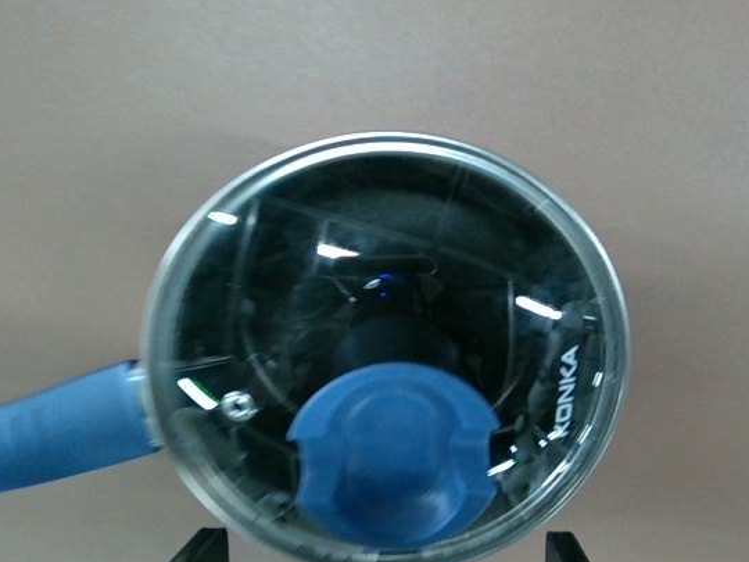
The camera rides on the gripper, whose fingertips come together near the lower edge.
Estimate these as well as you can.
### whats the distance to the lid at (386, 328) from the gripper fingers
Close to 6.9 cm.

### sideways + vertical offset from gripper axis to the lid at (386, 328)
The gripper should go 0.2 cm left and 6.3 cm up.

